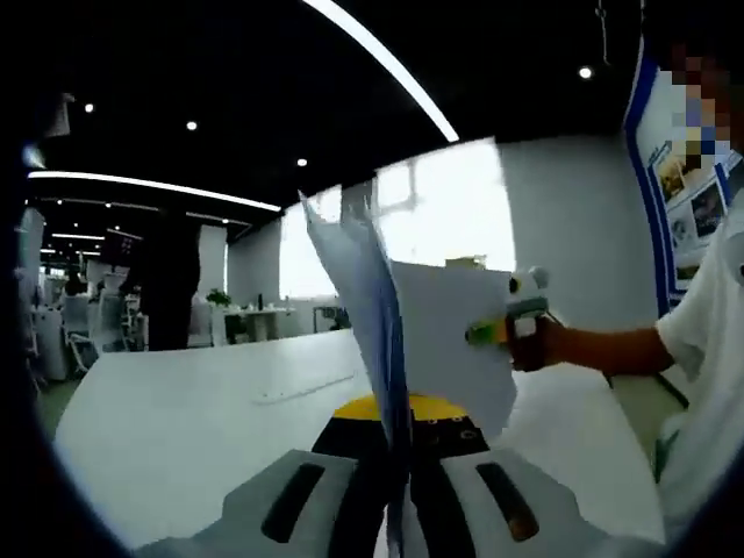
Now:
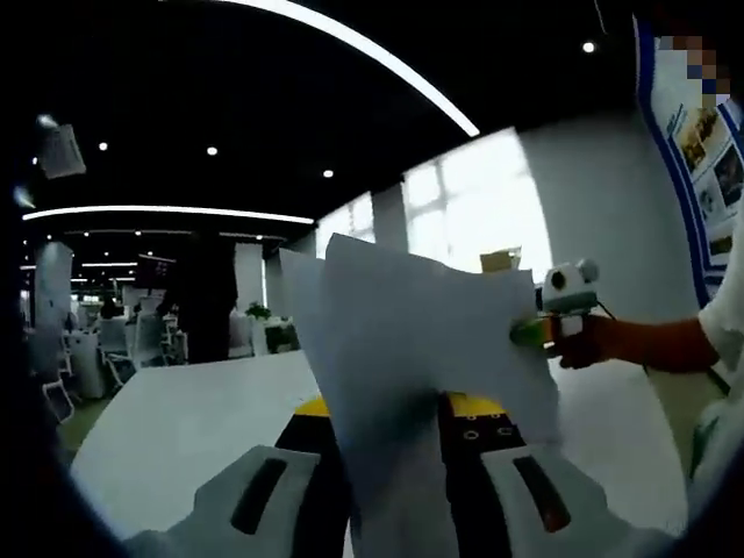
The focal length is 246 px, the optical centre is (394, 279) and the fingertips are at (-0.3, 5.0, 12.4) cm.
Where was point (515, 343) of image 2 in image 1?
[470, 343]
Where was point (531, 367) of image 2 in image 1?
[489, 368]
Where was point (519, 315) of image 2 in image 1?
[484, 315]
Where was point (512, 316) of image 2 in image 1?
[476, 316]
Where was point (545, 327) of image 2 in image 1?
[500, 327]
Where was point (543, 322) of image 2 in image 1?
[498, 323]
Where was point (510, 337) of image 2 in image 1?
[466, 337]
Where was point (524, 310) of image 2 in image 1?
[498, 314]
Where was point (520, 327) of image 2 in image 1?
[476, 327]
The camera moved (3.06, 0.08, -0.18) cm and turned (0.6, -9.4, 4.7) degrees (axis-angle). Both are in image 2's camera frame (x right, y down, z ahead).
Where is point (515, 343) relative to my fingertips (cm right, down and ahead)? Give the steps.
Match in image 1: (470, 343)
Lens distortion: too large to triangulate
Depth by eye ≈ 23.4 cm
Right of the camera ≈ 13.0 cm
Down from the camera ≈ 6.8 cm
From the fingertips = (right, down, depth) - fingertips = (13.0, 6.8, 23.4) - (-0.3, 5.0, 12.4) = (13.3, 1.8, 11.0) cm
Would the fingertips close on that exact spot? no
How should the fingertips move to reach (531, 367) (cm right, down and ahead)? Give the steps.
Match in image 1: (489, 368)
Lens distortion: too large to triangulate
Depth by eye ≈ 23.9 cm
Right of the camera ≈ 15.9 cm
Down from the camera ≈ 10.2 cm
From the fingertips = (right, down, depth) - fingertips = (15.9, 10.2, 23.9) - (-0.3, 5.0, 12.4) = (16.2, 5.2, 11.5) cm
Would the fingertips close on that exact spot? no
